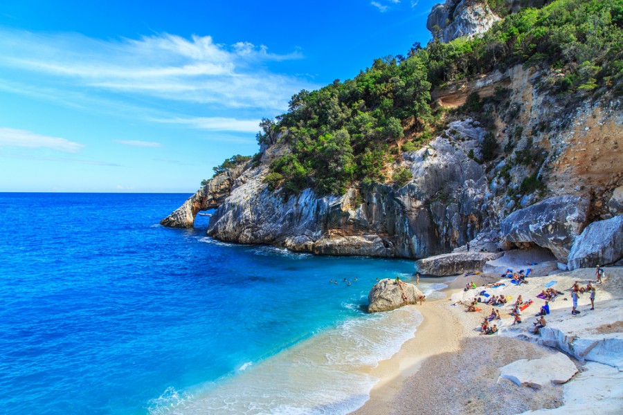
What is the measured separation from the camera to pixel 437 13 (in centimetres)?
7319

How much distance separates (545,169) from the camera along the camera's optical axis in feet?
88.0

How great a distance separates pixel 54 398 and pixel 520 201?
110 feet

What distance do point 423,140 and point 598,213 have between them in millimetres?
20389

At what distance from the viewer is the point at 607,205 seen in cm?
2217

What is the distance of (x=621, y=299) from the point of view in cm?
1630

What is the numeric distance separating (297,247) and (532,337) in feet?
95.3

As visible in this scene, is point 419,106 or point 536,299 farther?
point 419,106

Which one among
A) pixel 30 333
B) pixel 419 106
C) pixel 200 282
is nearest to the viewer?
pixel 30 333

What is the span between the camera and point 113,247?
46.2 meters

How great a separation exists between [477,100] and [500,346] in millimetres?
35207

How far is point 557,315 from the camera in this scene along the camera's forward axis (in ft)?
55.2

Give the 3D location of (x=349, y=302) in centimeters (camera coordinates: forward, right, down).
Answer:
(2414, 285, 707)

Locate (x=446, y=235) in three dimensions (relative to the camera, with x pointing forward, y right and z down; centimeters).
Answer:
(3434, 1430, 296)

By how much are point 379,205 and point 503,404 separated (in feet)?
89.3

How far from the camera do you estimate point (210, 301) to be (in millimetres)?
25141

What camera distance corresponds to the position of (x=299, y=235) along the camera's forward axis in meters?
42.0

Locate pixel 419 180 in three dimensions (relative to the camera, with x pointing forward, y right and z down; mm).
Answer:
(35875, 11958, -3018)

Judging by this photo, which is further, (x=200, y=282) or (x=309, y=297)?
(x=200, y=282)

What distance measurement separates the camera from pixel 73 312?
22.5 m

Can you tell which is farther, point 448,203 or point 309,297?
point 448,203

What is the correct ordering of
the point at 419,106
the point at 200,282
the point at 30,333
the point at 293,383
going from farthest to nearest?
the point at 419,106 > the point at 200,282 > the point at 30,333 > the point at 293,383

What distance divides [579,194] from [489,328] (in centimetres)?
1402
